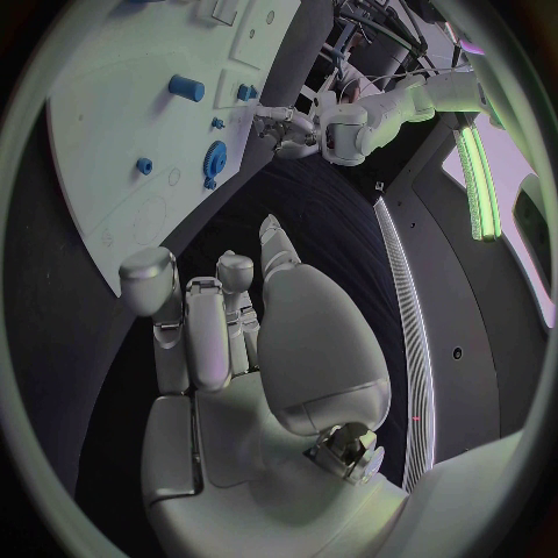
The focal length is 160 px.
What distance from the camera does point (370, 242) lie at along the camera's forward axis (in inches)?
69.56

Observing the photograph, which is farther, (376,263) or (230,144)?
(376,263)

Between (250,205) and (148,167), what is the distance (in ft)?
2.968

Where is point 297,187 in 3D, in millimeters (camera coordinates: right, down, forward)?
(207, -681, 1360)

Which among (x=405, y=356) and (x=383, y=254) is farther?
(x=383, y=254)

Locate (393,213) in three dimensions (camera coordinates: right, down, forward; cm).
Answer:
(209.1, -92.6, 220.2)

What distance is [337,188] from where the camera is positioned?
194.2cm

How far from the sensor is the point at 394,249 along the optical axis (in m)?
1.986

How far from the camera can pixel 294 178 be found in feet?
4.693

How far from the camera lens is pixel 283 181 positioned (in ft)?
4.236

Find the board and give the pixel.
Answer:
(105, 152)

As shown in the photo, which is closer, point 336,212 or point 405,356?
point 405,356

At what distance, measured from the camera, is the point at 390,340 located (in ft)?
3.744

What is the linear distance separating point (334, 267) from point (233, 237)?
745 millimetres

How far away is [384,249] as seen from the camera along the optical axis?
2.003 metres

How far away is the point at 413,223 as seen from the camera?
177.7cm

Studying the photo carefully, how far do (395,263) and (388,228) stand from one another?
63.4cm

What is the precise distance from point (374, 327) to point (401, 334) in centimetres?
61.2
